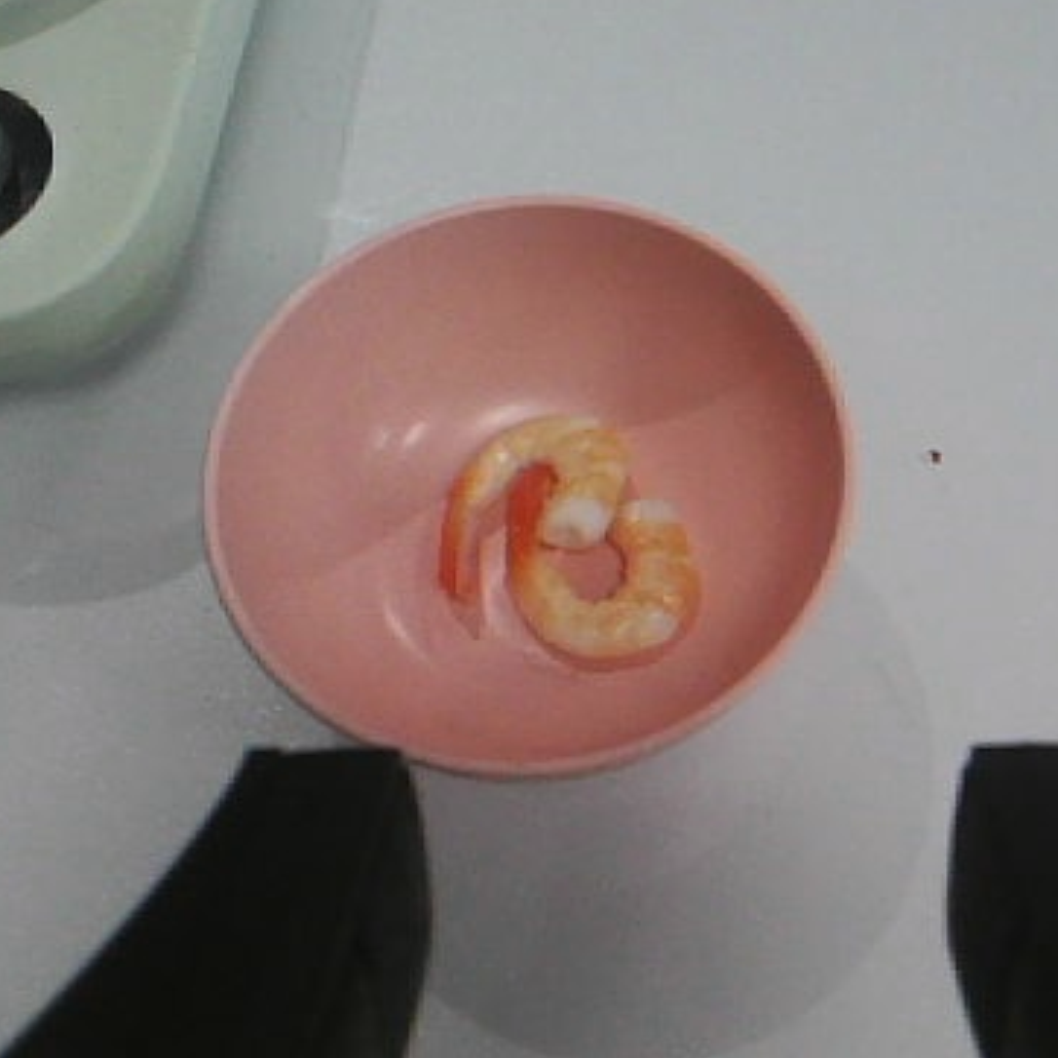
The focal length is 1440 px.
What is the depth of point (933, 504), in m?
0.36
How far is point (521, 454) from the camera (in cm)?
34.9
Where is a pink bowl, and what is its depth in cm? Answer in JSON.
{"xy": [483, 317], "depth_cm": 34.2}
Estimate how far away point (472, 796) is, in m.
0.33
